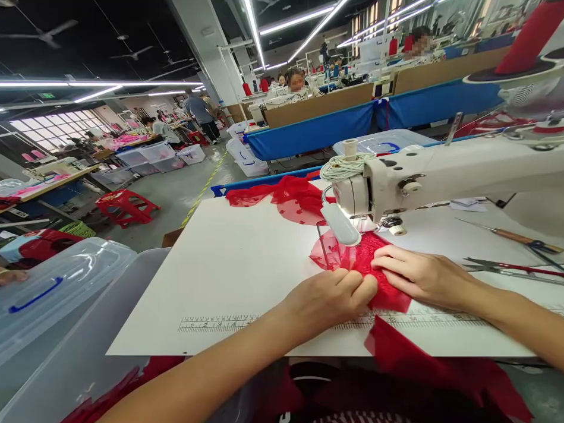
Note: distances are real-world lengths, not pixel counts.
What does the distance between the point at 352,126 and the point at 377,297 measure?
177.9 centimetres

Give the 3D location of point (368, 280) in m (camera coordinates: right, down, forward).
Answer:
(0.116, 0.123, 0.260)

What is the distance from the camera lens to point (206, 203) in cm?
66.3

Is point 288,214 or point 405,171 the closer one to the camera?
point 405,171

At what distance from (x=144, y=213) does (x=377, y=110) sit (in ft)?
8.713

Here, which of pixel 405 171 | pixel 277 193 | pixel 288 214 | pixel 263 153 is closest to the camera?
pixel 405 171

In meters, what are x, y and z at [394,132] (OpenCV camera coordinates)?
(0.660, -0.621, 1.138)

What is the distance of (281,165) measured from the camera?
85.39 inches

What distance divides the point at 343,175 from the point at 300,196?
343 mm

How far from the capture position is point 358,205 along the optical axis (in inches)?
9.53

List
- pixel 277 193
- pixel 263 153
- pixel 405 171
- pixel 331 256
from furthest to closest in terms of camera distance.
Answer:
1. pixel 263 153
2. pixel 277 193
3. pixel 331 256
4. pixel 405 171

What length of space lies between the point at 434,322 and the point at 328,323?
146 millimetres

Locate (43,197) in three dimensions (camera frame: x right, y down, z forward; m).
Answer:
(-3.116, -0.239, 2.335)

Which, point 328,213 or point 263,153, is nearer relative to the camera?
point 328,213

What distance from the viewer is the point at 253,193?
2.077ft

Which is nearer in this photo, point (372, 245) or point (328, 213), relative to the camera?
point (328, 213)

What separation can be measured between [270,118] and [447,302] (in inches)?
61.56

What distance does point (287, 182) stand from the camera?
0.621 meters

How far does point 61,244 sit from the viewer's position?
1.946m

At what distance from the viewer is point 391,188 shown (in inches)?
8.65

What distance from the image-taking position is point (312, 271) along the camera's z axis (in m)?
0.350

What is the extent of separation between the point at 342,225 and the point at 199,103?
5.512m

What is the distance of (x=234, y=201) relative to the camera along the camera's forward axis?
63.7 centimetres
